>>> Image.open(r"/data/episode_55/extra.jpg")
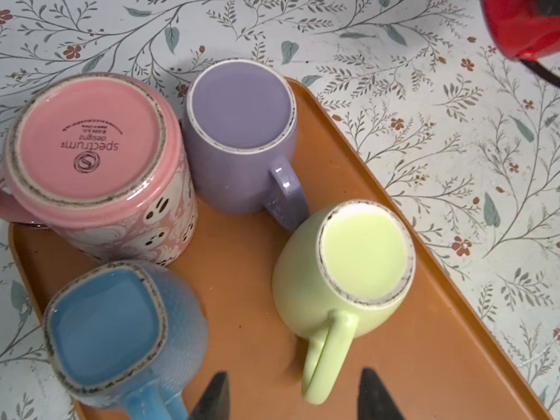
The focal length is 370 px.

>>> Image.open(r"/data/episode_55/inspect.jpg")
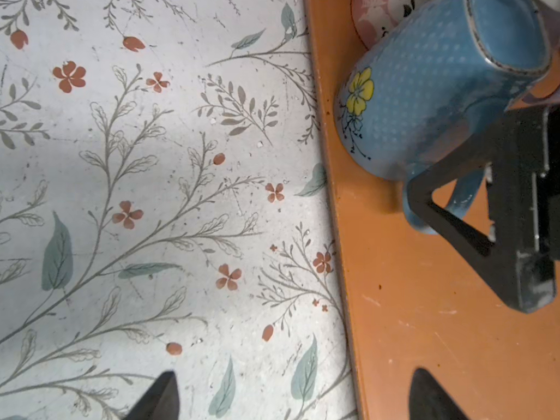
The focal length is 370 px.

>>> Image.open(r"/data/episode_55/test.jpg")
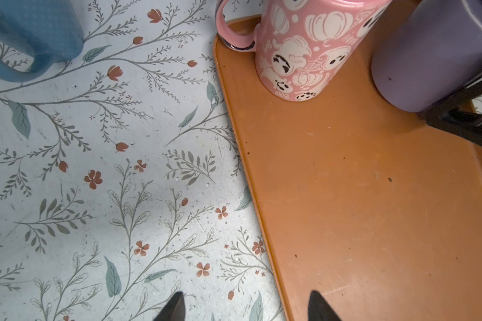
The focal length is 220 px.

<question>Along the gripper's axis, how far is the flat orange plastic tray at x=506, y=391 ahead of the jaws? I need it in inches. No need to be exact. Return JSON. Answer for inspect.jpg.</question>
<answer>{"result_in": 4}</answer>
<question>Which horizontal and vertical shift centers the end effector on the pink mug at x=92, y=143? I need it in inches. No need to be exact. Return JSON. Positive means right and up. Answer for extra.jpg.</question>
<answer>{"right_in": -4, "up_in": 1}</answer>
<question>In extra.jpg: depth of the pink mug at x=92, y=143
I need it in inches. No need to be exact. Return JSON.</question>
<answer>{"result_in": 8}</answer>
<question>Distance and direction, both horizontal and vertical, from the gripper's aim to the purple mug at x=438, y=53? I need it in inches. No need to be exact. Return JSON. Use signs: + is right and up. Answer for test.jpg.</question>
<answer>{"right_in": 6, "up_in": 4}</answer>
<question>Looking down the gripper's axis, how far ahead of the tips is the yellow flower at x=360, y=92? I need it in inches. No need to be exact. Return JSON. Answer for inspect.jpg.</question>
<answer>{"result_in": 6}</answer>
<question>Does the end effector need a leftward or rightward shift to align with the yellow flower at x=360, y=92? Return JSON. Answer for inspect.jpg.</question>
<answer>{"result": "right"}</answer>
